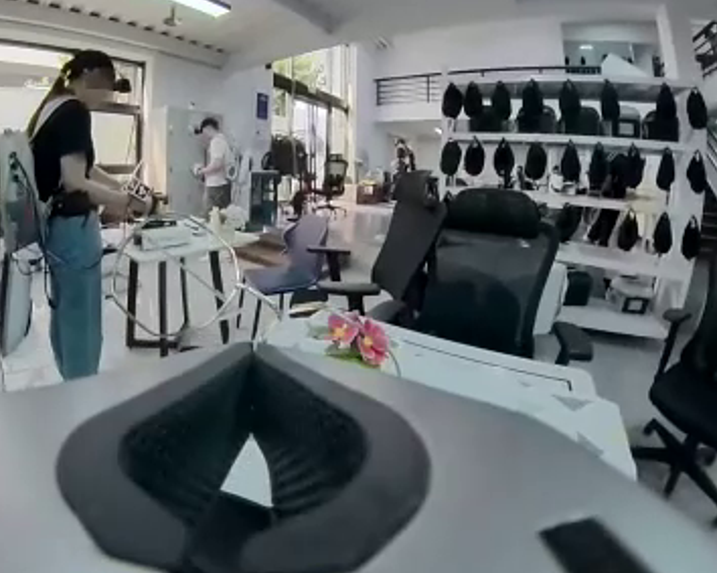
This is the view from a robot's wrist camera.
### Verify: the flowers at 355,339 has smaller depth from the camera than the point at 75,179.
Yes

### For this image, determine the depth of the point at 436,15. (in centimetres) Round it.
Around 231 centimetres

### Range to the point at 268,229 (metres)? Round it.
Around 4.46 metres

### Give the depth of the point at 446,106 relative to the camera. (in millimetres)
Around 2150 millimetres

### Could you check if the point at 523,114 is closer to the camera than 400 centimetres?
Yes

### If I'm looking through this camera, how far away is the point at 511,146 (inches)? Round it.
Around 84 inches

